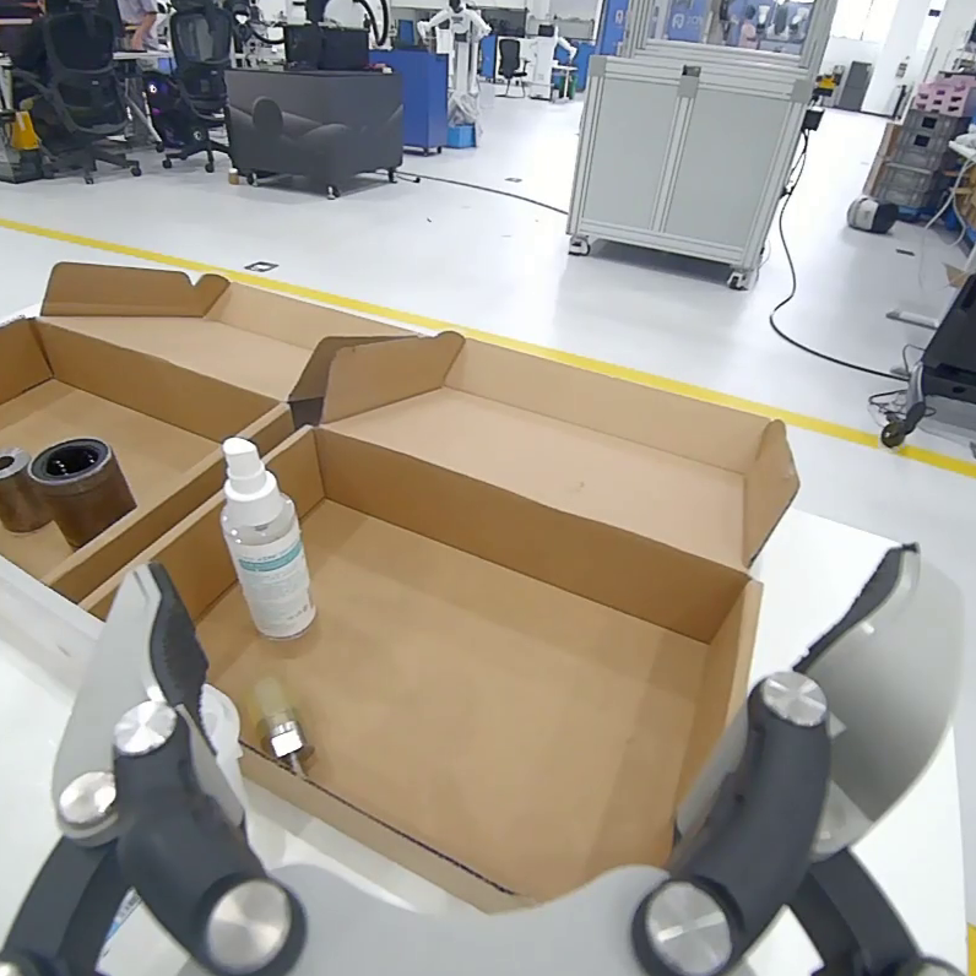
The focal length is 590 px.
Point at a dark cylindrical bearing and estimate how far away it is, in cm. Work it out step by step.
Location: (81, 480)
Opposite edges: (48, 506), (119, 466)
Size in pixels = √((119 − 48)² + (506 − 466)²) = 81 px
Real size ≈ 5.1 cm
Depth = focal length × real size / size in pixels = 590 × 5.1 / 81 = 37.1 cm
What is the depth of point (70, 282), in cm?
55.3
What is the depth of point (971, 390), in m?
1.584
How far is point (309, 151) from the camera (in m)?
2.888
